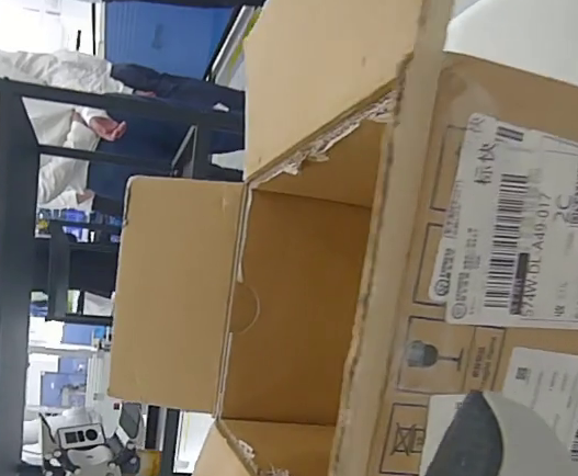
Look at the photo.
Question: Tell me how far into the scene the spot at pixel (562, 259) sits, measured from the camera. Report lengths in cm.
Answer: 24.9 cm

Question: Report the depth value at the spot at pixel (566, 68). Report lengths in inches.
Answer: 15.1 in

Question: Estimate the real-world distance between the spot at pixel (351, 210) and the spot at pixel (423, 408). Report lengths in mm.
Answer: 333 mm

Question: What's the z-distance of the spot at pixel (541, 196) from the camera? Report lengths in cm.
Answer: 24.6 cm

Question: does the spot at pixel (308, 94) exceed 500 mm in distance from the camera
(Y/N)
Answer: N

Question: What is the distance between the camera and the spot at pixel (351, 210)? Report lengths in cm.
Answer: 54.8 cm

